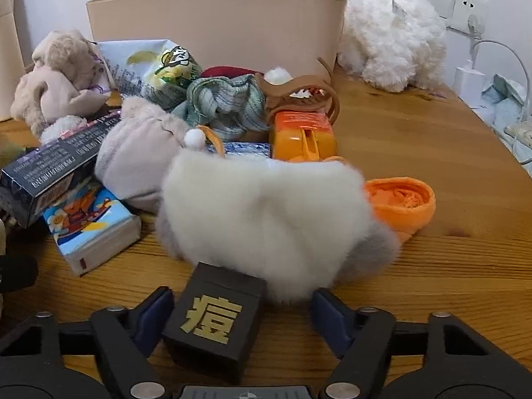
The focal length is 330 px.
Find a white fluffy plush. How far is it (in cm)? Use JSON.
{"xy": [393, 41], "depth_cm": 32.5}
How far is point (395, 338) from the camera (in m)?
0.083
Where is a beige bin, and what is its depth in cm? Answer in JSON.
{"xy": [260, 25], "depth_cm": 26.6}
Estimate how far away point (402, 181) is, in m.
0.204
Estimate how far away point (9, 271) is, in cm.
12.5
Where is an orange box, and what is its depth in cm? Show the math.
Pixel: (299, 135)
Edge pixels: (271, 136), (334, 136)
Apparent size = 334 - 271 = 63 px
True size ~ 3.7 cm
Depth = focal length * true size / apparent size = 330 * 3.7 / 63 = 19.4 cm
